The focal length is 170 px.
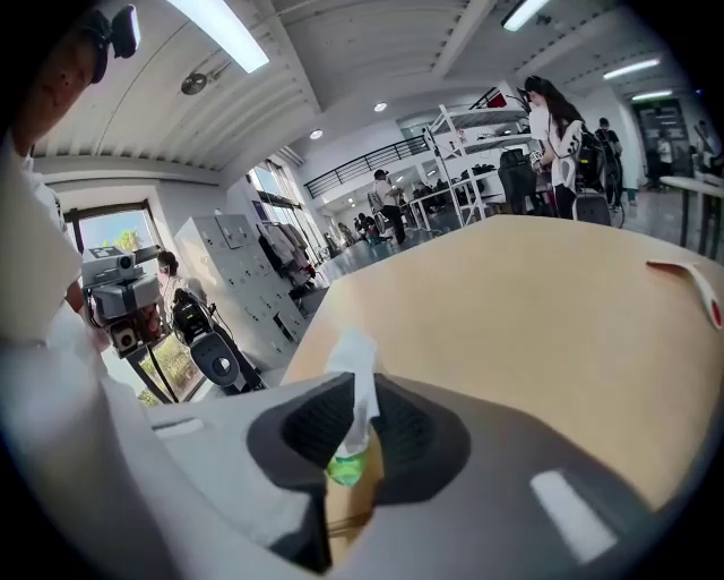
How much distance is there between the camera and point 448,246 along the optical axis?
659mm

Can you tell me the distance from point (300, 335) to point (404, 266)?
196.1 cm

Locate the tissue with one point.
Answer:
(356, 373)

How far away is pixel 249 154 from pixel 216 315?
233.3 cm

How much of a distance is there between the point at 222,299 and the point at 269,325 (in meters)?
0.577

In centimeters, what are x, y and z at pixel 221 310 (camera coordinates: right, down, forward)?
(-149.5, 23.5, 147.7)

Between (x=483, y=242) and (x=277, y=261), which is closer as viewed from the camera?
(x=483, y=242)

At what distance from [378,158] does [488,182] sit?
378.5 centimetres

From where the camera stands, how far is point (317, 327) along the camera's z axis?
0.503 meters

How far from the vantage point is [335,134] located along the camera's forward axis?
4655 millimetres

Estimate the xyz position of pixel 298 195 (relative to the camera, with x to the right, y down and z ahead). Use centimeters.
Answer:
(-224.4, -318.0, 520.1)

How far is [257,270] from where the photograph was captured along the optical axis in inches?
73.39

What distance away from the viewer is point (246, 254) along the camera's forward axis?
175.5 centimetres

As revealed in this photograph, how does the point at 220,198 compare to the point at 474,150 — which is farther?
the point at 220,198

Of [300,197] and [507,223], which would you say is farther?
[300,197]

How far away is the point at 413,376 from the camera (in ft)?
0.748

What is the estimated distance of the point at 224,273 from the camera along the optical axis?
1.381 meters

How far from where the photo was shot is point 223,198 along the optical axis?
211.1 centimetres
